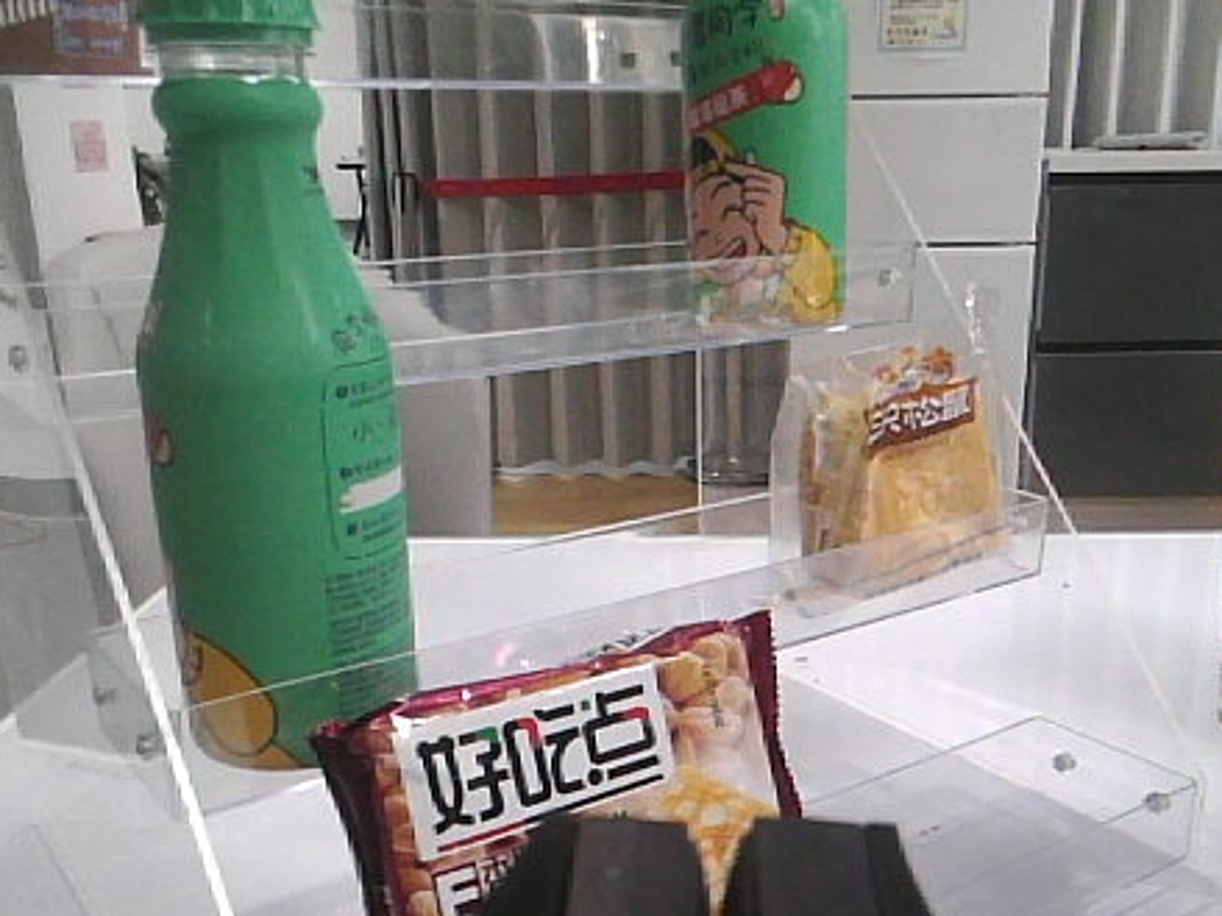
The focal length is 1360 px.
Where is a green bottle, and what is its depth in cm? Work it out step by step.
Pixel: (263, 354)
Opposite edges: (141, 392), (390, 365)
Apparent span = √((390 - 141)² + (392 - 365)²) = 250 px
True span ≈ 6.3 cm
Depth = focal length × true span / apparent span = 1360 × 6.3 / 250 = 34.3 cm
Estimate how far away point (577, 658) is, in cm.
39.8
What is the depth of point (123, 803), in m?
0.582
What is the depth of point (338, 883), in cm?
51.7
